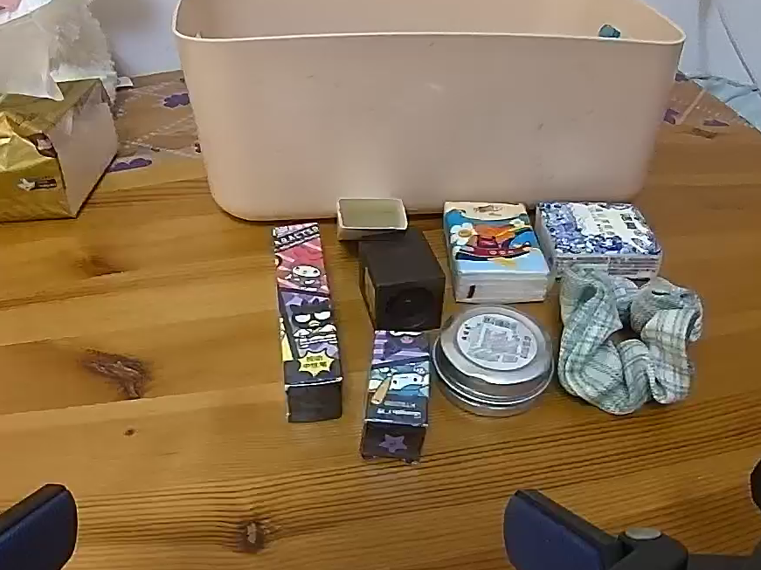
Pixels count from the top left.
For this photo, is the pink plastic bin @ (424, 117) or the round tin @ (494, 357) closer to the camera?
the round tin
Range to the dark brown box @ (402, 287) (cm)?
28.7 centimeters
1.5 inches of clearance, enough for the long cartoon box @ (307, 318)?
yep
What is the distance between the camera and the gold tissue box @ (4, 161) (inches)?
14.8 inches
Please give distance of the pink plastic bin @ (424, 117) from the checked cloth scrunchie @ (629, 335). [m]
0.148 meters
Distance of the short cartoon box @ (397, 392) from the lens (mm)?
249 millimeters
